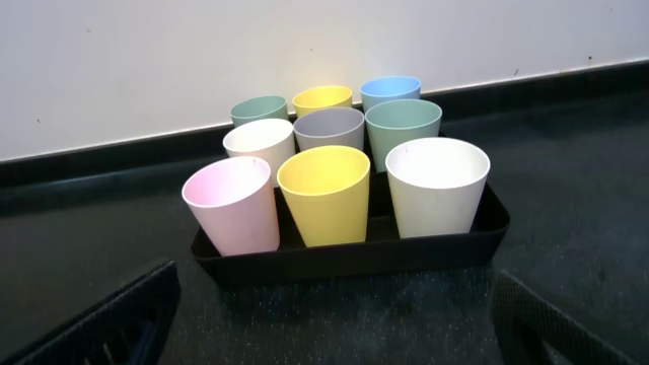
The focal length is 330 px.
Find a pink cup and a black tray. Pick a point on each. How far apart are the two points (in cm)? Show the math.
Pink cup: pixel (246, 216), depth ≈ 27.6 cm
Black tray: pixel (388, 253), depth ≈ 27.3 cm
Gap across the image ≈ 12.2 cm
Depth gap = 27.6 - 27.3 = 0.3 cm
Distance = sqrt(gap across the image^2 + depth gap^2) = sqrt(12.2^2 + 0.3^2) = 12.2 cm
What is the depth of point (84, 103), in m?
0.498
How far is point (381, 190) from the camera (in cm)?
33.1
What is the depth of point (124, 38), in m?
0.449
